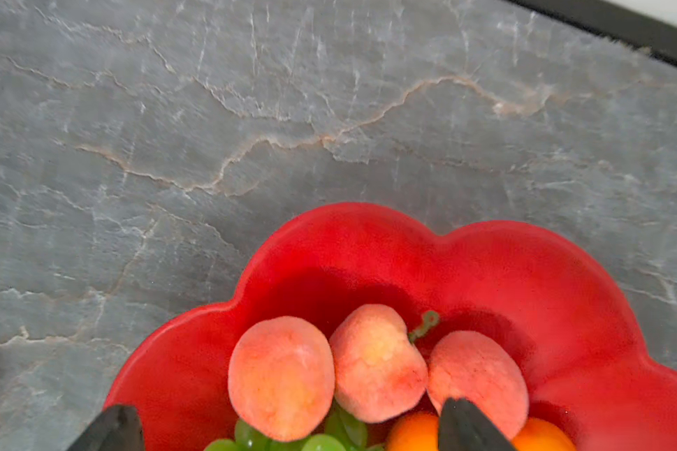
depth reading for the peach at pixel 281,364 ... 6.7in
the peach at pixel 281,364 width ... 1.6in
